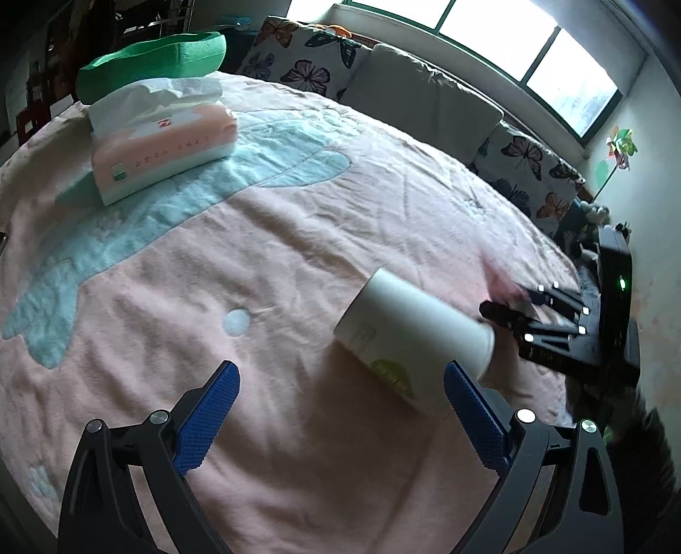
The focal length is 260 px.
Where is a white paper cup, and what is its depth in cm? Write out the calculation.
Pixel: (403, 333)
Endpoints: (386, 382), (443, 302)
Span in the image = sqrt((443 - 386)^2 + (382 - 302)^2) = 98 px
Real span: about 5.6 cm
Distance = focal length * real span / span in the image = 260 * 5.6 / 98 = 14.9 cm
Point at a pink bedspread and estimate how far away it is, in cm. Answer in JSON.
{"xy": [318, 460], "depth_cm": 13.3}
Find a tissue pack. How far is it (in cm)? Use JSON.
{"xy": [143, 154], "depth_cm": 16.4}
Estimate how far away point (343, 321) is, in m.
0.147
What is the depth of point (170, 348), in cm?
13.8
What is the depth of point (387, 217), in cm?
26.1
